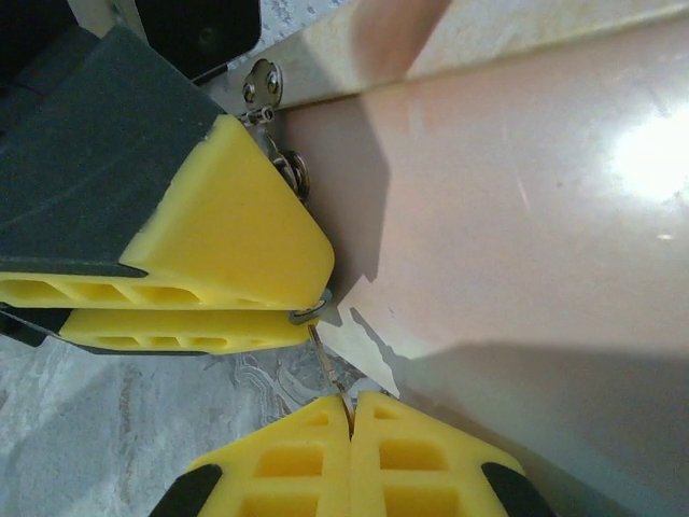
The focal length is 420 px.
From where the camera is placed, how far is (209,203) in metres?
0.068

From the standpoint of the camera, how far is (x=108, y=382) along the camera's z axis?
34.4cm

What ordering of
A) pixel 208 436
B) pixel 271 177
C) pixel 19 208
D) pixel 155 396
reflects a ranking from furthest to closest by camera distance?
pixel 155 396 > pixel 208 436 > pixel 271 177 > pixel 19 208

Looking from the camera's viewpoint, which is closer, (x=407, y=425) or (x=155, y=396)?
(x=407, y=425)

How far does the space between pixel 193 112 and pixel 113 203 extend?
20mm

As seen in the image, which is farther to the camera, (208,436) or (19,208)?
(208,436)

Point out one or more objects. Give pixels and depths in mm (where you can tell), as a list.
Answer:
- metal hasp (262, 85): 98 mm
- key (326, 373)
- padlock (307, 317)

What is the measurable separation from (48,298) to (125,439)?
0.859 ft

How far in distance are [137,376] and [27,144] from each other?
31.4 cm

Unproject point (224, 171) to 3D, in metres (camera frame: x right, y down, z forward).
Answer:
(-0.020, -0.014, 0.070)

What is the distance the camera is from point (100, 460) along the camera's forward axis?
287 millimetres

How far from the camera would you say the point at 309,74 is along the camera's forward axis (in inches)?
3.30

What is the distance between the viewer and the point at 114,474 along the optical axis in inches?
10.67

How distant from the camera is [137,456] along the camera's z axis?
273 mm

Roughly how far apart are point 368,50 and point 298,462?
7.2 cm

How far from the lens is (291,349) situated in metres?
0.271

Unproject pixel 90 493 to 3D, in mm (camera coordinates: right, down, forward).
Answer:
(-166, 153, 270)

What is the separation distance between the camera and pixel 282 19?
0.638 m
